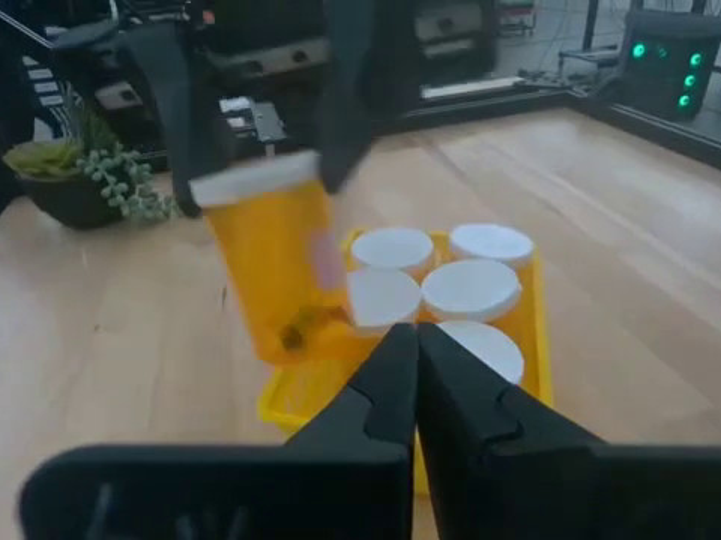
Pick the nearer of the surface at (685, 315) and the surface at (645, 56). Going with the surface at (685, 315).
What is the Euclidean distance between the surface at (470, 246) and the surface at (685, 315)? It comes to 16.5 centimeters.
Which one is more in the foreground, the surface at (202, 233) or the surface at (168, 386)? the surface at (168, 386)
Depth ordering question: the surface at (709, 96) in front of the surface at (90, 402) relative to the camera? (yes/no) No.
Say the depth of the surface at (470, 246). Roughly 25.4 centimeters.
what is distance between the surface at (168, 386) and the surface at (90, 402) 4.4 centimeters
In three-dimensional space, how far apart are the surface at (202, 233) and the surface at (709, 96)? Around 396.7 centimeters.
